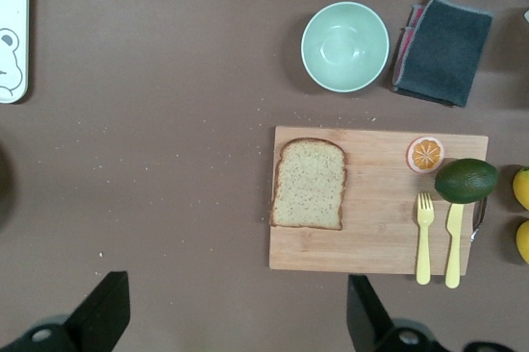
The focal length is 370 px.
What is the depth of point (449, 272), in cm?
60.4
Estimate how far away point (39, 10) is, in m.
0.549
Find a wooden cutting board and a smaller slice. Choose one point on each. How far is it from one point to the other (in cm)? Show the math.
Wooden cutting board: pixel (375, 241), depth: about 60.1 cm
Smaller slice: pixel (312, 167), depth: about 57.7 cm
Gap across the image: about 16.1 cm
Depth gap = 60.1 - 57.7 = 2.4 cm
Total distance = sqrt(gap across the image^2 + depth gap^2) = sqrt(16.1^2 + 2.4^2) = 16.3 cm
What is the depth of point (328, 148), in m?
0.556
